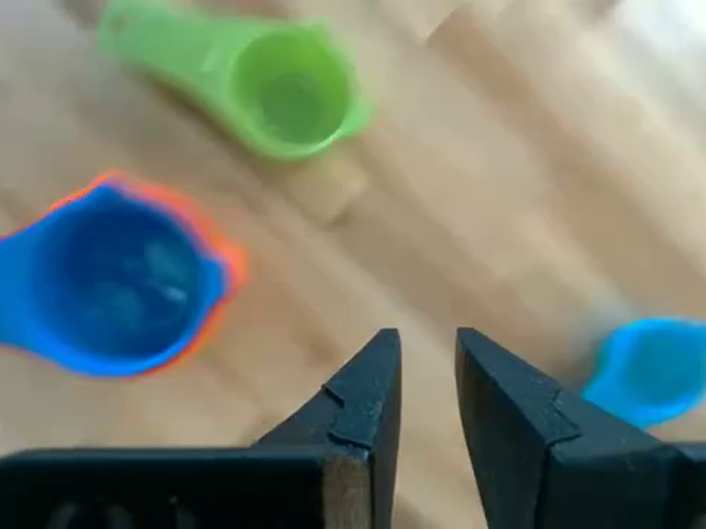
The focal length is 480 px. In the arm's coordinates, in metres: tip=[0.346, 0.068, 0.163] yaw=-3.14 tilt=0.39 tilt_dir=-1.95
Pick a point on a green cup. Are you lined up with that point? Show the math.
Green cup: pixel (264, 71)
Going straight down, the gripper lands at: (361, 296)
Offset right in the image ≈ -0.055 m
Offset up in the image ≈ 0.123 m
Image right, in the arm's axes = (cos(yaw), sin(yaw)) = (cos(-3.14), sin(-3.14)) = (-1.000, -0.002)
Image up, in the arm's axes = (-sin(yaw), cos(yaw)) = (0.002, -1.000)
Move = offset right × image right + offset up × image up = -0.055 × (-1.000, -0.002) + 0.123 × (0.002, -1.000) = (0.055, -0.123) m
Target = tip + move = (0.346, 0.068) + (0.055, -0.123) = (0.401, -0.055) m
Length of the move = √(0.055² + (-0.123)²) = 0.135 m
Lined up (within 0.02 m)? 0.135 ≥ 0.02, so no
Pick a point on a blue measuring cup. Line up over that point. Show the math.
Blue measuring cup: pixel (93, 291)
Going straight down, the gripper lands at: (361, 296)
Offset right in the image ≈ -0.123 m
Offset up in the image ≈ 0.006 m
Image right, in the arm's axes = (cos(yaw), sin(yaw)) = (cos(-3.14), sin(-3.14)) = (-1.000, -0.002)
Image up, in the arm's axes = (-sin(yaw), cos(yaw)) = (0.002, -1.000)
Move = offset right × image right + offset up × image up = -0.123 × (-1.000, -0.002) + 0.006 × (0.002, -1.000) = (0.123, -0.006) m
Target = tip + move = (0.346, 0.068) + (0.123, -0.006) = (0.469, 0.062) m
Length of the move = √(0.123² + (-0.006)²) = 0.123 m
Lined up to begin with (within 0.02 m)? 0.123 ≥ 0.02, so no
